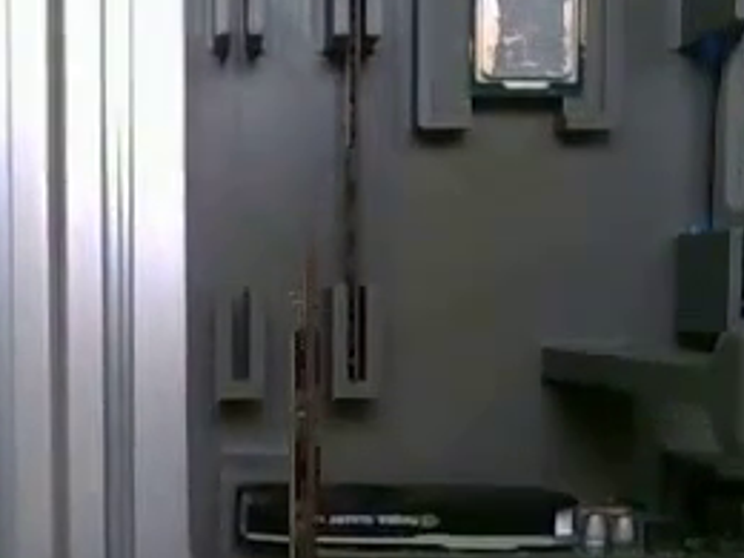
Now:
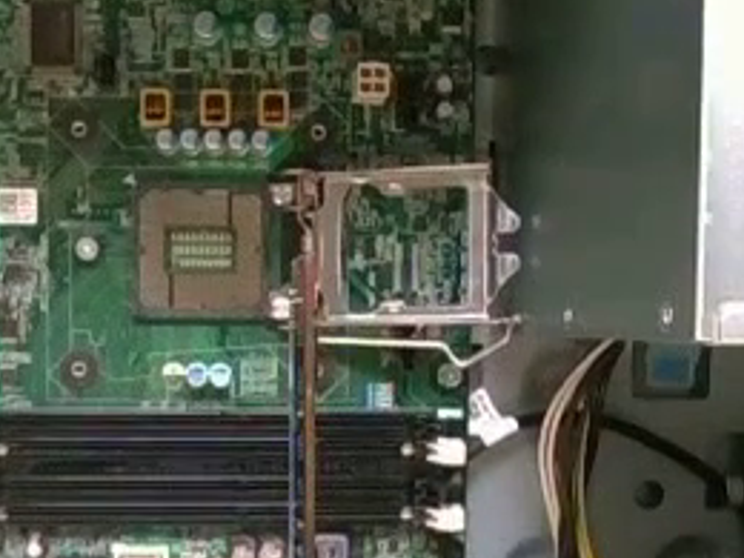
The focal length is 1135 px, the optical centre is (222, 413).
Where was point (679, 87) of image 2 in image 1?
out of view
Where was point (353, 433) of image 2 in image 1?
out of view
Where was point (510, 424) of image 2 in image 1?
out of view
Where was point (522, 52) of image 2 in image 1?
out of view
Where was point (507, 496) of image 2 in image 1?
out of view
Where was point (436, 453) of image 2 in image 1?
out of view
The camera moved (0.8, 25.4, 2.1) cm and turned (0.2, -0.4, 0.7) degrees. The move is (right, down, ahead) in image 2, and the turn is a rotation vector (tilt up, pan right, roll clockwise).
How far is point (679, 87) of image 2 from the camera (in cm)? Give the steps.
Match in image 1: out of view, so can't triangulate
Depth by eye ≈ 22.8 cm
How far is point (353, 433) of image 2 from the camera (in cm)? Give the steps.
Match in image 1: out of view, so can't triangulate
Depth by eye ≈ 35.9 cm
